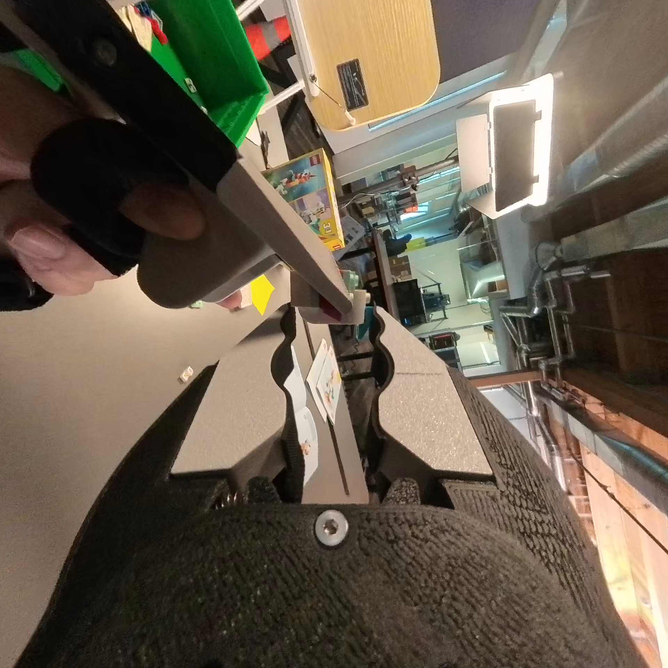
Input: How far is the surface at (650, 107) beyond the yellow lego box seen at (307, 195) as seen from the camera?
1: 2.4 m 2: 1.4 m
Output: 2
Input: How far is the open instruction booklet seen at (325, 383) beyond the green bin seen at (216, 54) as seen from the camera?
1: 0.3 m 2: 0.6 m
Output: 1
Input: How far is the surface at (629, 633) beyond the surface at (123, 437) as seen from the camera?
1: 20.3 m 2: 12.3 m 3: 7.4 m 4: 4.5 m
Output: 4
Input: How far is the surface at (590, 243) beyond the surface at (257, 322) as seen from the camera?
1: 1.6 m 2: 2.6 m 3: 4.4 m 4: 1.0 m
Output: 2
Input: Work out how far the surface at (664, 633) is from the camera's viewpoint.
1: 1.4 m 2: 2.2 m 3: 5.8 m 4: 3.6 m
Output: 4
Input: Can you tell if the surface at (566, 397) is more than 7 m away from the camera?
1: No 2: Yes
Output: 1
